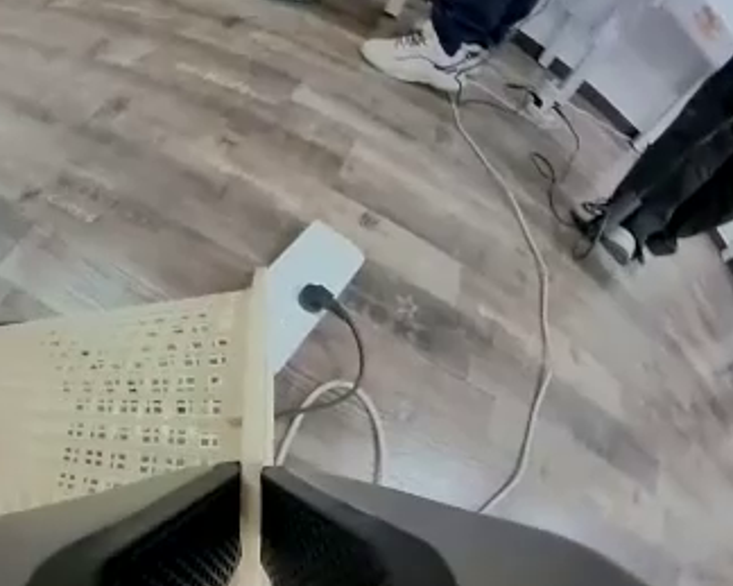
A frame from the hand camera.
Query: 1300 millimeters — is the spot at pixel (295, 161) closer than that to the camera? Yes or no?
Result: Yes.
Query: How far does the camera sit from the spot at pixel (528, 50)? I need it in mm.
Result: 1666 millimeters.
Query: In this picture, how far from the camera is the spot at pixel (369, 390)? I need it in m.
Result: 0.431 meters.
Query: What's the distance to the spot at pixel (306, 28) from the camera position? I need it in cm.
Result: 82.3 centimeters.
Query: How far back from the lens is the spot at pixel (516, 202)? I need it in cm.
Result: 79.4 centimeters.
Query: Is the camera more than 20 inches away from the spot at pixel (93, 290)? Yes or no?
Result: No.
